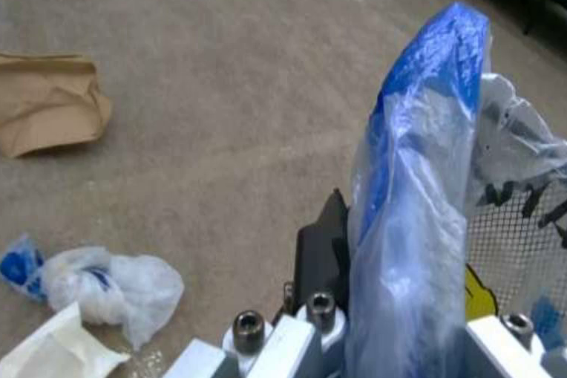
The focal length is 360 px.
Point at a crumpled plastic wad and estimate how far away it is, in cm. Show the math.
Location: (112, 288)
Edge pixels: (15, 241), (171, 315)
Span in the image = √((171 - 15)² + (315 - 241)²) = 173 px
Actual span ≈ 18.3 cm
Depth = focal length × actual span / span in the image = 360 × 18.3 / 173 = 38.1 cm
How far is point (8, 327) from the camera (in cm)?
36.8
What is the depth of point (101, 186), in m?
0.508
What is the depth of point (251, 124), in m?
0.706
